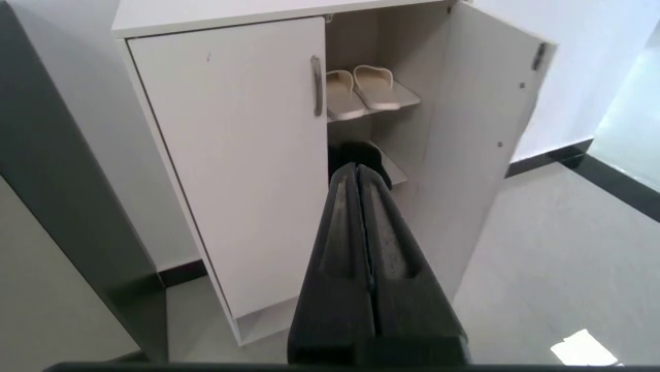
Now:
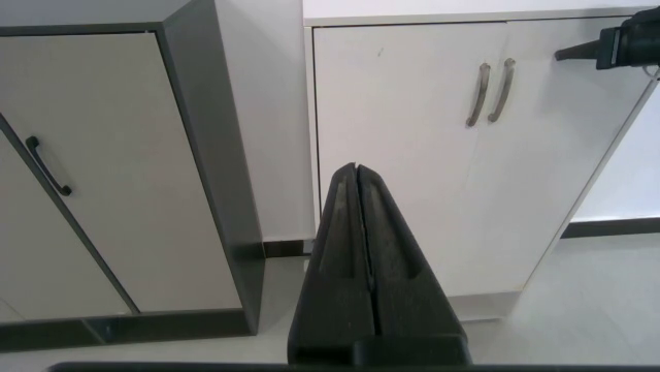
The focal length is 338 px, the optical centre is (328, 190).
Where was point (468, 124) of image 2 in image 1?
[316, 114]
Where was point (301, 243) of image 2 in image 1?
[201, 262]
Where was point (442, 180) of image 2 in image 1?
[308, 170]
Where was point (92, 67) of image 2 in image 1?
out of view
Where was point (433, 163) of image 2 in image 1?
[294, 156]
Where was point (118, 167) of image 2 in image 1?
out of view
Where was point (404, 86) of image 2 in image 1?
[243, 87]
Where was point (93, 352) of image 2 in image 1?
out of view
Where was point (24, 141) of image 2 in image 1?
out of view
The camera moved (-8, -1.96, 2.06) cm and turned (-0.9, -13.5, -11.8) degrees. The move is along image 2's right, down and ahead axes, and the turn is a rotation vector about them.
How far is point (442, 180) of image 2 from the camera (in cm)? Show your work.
In image 1: (308, 170)
Lens distortion: small
With the camera's turn undone = (308, 170) rotated by (0.9, 13.5, 11.8) degrees = (393, 169)
Parallax in x = 393 - 442 = -49 px
Pixels from centre = 393 - 328 = 65 px
Depth = (focal length · move right - pixels from centre · move ahead) / parallax = (338 · (-8) - 65 · 2.06) / (-49) = (-2704 - 133.9) / (-49) = -2837.9 / (-49) = 57.9 cm
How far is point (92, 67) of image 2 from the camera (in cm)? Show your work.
In image 1: out of view, so can't triangulate
Depth ≈ 41.6 cm
